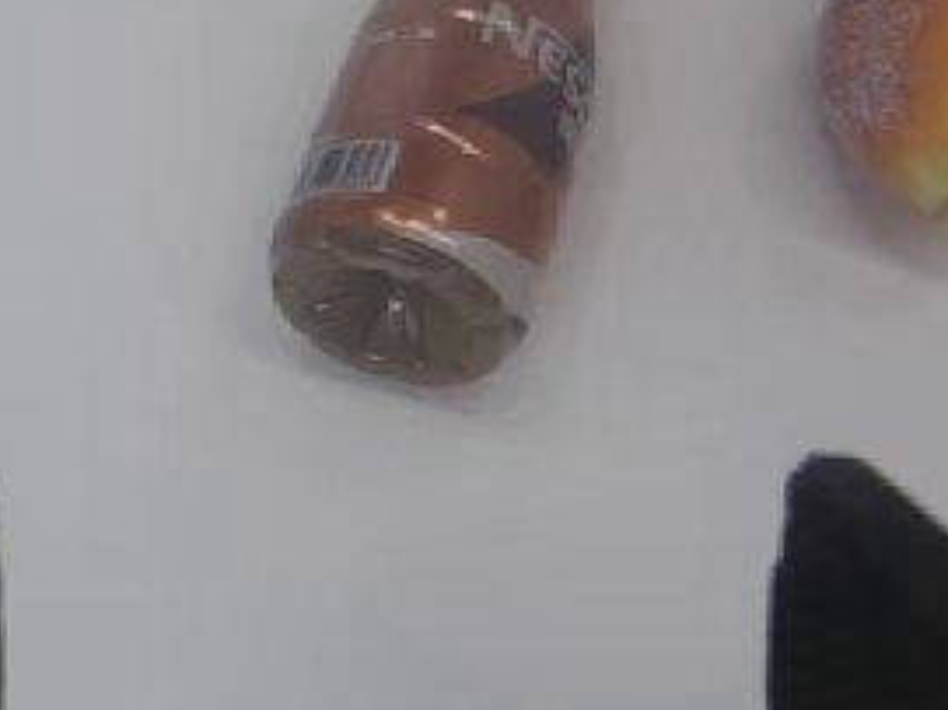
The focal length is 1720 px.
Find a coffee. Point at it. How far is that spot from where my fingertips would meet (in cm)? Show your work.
Where the fingertips would meet: at (384, 587), depth ≈ 12.0 cm
Coffee: at (456, 138), depth ≈ 35.2 cm
Ahead = object depth - fingertip depth = 35.2 - 12.0 = 23.2 cm
Right of the fingertips ≈ 1.9 cm
Down from the fingertips ≈ -3.1 cm
Distance = √(ahead² + right² + down²) = √(23.2² + 1.9² + (-3.1)²) = 23.5 cm
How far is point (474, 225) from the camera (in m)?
0.343
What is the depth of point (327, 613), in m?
0.350
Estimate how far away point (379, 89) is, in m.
0.365
